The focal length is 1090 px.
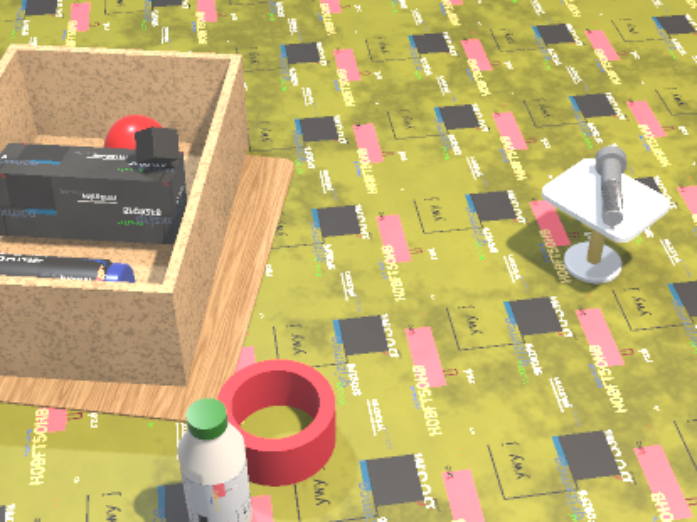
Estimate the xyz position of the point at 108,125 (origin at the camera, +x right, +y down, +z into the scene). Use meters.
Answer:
(-0.280, -0.158, 1.275)

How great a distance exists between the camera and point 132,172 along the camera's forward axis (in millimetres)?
1108

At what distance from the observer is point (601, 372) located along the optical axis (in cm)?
102.2

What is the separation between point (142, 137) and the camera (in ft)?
3.59

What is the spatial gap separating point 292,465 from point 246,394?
3.38 inches

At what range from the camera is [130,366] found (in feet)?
3.27

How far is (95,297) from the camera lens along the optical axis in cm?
93.8

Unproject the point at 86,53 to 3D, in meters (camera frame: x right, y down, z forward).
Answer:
(-0.290, -0.230, 1.210)

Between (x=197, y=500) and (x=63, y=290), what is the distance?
0.22m

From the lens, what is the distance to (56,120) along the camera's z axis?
1.28 m

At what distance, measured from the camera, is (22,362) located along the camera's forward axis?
39.53 inches

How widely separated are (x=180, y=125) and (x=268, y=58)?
0.22 metres

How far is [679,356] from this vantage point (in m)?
1.04

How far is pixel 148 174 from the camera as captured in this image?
3.625 ft

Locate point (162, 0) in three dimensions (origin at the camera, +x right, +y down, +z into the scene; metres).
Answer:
(-0.262, -0.367, 1.541)
